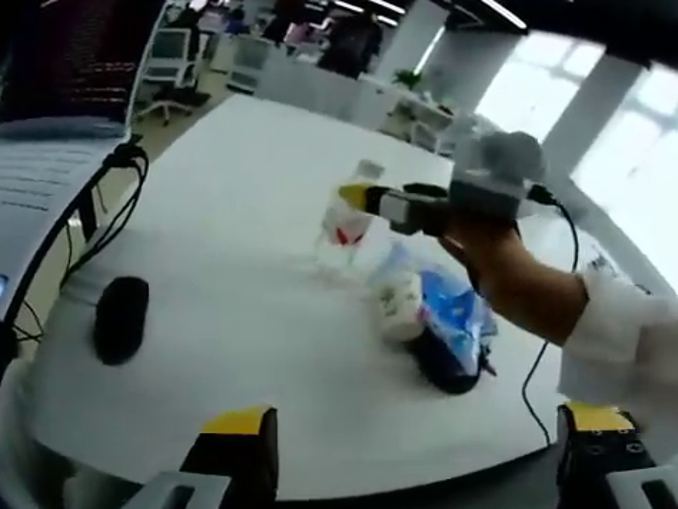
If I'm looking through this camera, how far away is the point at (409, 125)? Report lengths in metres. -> about 3.130 metres
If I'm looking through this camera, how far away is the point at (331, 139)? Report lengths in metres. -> about 0.902 metres
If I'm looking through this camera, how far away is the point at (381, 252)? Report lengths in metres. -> about 0.528 metres
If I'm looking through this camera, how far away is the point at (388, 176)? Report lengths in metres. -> about 0.818 metres
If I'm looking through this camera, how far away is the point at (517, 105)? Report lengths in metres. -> about 3.206 metres
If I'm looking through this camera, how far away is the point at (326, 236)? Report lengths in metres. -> about 0.401 metres
